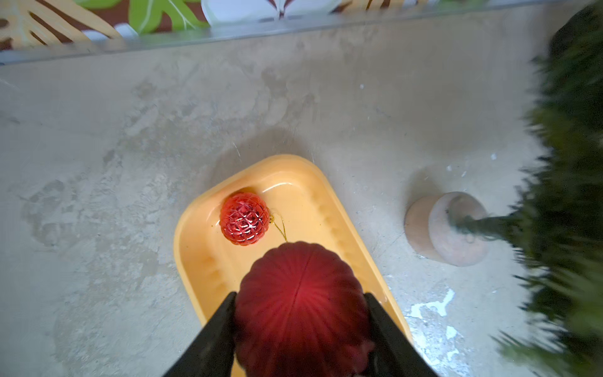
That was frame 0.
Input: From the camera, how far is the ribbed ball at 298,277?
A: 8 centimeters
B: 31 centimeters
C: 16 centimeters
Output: A
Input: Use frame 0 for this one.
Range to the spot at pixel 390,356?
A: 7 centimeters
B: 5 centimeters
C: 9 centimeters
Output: A
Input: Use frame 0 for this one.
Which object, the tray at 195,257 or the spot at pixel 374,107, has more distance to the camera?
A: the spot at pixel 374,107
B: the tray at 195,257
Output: A
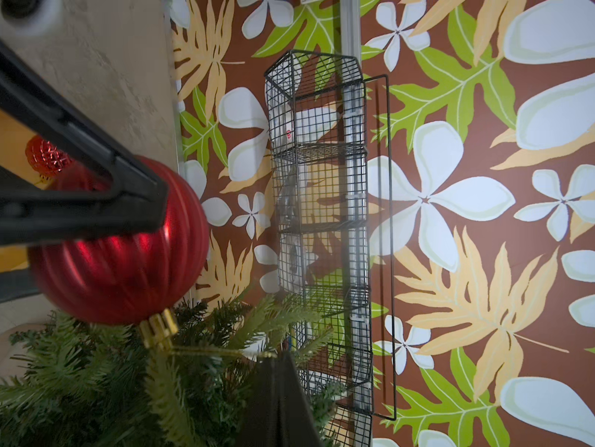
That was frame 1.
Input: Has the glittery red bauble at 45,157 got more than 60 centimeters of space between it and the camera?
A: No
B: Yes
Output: A
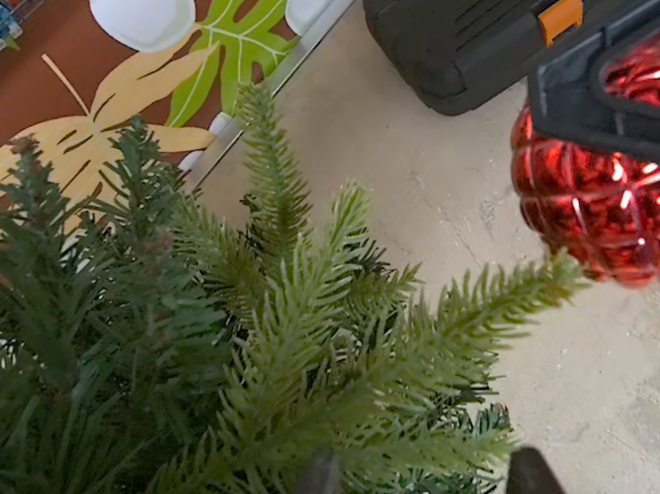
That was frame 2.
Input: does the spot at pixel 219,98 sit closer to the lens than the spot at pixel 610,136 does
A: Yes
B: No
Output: B
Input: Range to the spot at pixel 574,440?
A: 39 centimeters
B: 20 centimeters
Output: A
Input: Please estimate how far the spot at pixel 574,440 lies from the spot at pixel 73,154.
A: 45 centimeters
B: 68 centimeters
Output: A
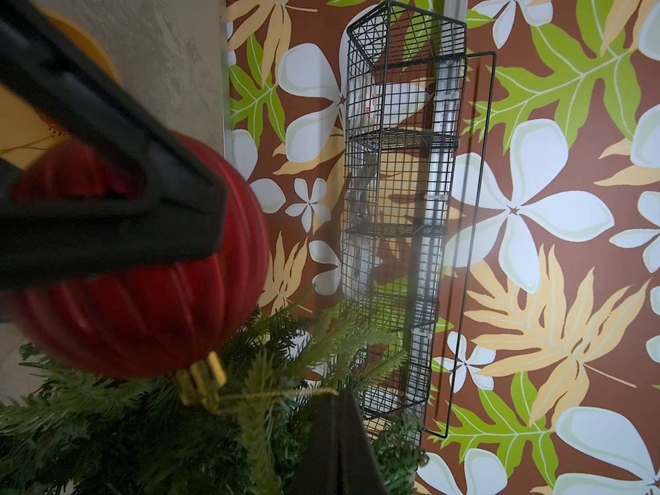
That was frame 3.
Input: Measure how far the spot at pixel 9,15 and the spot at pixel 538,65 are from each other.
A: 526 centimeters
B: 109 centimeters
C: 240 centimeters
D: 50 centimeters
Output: D
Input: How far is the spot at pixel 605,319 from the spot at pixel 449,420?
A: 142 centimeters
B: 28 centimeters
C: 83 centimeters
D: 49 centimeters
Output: B
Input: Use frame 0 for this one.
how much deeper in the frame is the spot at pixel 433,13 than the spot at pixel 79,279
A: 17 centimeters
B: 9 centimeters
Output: B
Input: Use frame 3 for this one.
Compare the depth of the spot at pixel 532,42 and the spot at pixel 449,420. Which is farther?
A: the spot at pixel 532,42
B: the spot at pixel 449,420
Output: B
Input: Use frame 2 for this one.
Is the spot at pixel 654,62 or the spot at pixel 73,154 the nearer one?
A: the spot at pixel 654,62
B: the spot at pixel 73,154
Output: A
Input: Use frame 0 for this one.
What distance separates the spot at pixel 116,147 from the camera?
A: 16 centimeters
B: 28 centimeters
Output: B
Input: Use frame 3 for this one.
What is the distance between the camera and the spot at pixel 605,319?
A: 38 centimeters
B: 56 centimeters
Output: A
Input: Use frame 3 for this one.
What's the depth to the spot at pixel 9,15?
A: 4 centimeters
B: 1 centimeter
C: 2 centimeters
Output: A
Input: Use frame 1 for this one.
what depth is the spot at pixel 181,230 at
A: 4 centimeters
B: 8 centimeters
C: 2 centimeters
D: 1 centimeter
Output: B
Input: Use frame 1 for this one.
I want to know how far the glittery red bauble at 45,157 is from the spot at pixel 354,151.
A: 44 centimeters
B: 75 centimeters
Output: A
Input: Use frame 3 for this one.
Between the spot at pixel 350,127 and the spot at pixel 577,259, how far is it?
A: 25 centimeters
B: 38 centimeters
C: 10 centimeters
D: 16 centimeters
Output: B
